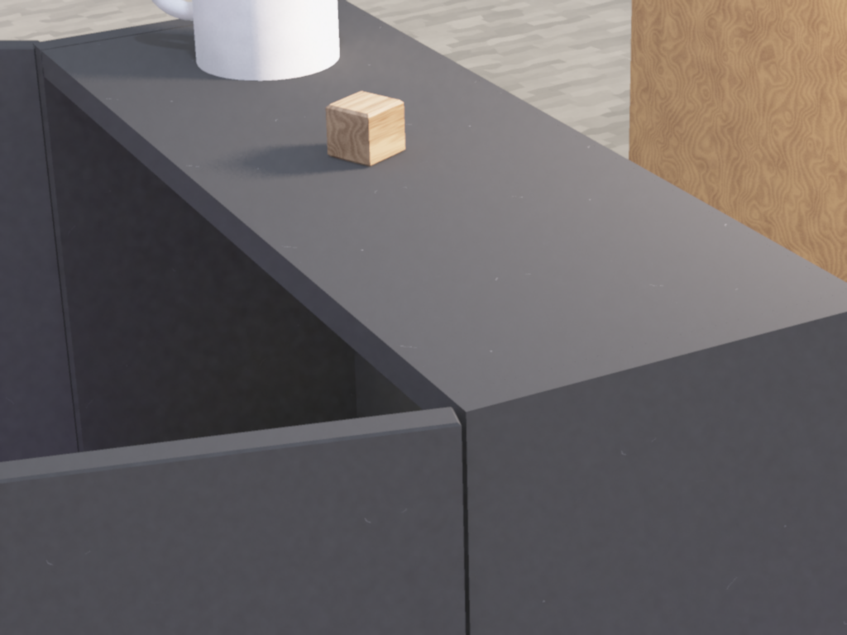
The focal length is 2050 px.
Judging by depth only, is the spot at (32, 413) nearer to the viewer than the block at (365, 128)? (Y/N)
N
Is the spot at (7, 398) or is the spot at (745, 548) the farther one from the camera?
The spot at (7, 398)
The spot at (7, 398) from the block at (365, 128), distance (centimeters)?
38.1 centimetres
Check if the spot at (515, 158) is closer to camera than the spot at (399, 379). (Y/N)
N
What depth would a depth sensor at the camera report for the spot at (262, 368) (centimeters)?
125.5 centimetres
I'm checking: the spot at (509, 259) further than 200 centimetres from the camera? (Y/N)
N
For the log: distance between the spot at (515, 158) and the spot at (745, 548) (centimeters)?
23.1 centimetres
